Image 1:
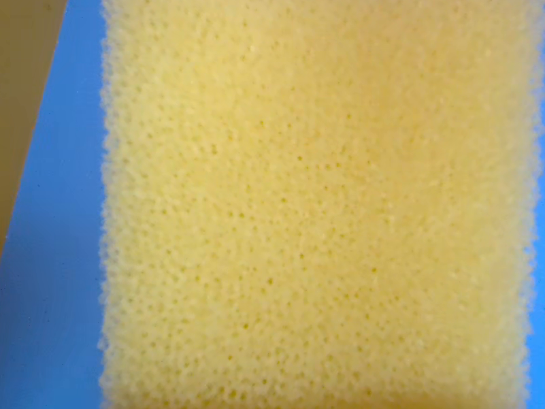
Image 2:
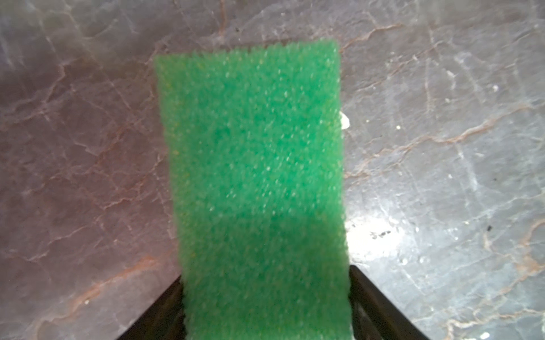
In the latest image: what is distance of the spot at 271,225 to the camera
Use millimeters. 91 millimeters
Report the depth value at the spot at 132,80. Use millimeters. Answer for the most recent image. 90 millimeters
